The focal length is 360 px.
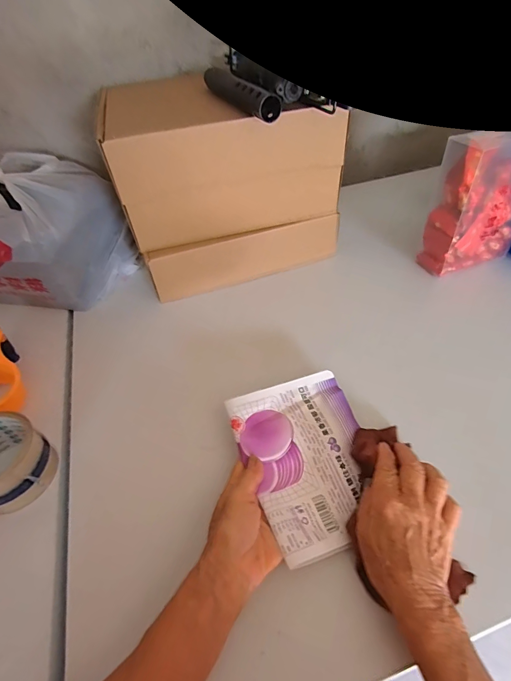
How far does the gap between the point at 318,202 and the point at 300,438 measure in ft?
1.216

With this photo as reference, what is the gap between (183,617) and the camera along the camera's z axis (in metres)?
0.269

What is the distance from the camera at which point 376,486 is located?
339 mm

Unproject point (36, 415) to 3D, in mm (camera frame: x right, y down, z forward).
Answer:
(-273, 94, 451)

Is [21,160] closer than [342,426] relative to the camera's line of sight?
No

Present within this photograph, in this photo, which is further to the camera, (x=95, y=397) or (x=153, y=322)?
(x=153, y=322)

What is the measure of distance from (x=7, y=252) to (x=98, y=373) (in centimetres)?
20.3

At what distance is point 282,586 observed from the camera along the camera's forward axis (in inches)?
12.69

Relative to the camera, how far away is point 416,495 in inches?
12.91

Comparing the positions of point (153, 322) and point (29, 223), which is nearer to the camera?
point (29, 223)

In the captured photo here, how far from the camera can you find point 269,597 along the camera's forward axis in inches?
12.49

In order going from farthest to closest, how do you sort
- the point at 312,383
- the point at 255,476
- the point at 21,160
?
the point at 21,160, the point at 312,383, the point at 255,476

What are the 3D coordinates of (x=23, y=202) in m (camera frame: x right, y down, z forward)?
(-0.324, -0.192, 0.505)

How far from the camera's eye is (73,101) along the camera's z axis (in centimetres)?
60.6

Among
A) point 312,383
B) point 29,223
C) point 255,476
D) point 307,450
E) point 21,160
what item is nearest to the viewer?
point 255,476

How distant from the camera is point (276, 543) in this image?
319 millimetres

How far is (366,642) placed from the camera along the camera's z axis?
0.295 metres

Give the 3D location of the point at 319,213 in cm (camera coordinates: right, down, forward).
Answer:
(10.2, -20.4, 58.0)

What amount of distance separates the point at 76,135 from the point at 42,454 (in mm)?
559

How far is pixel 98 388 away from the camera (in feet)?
1.627

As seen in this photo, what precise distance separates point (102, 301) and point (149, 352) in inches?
5.17

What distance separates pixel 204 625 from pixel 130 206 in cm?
47.1

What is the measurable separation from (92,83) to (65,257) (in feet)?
1.049
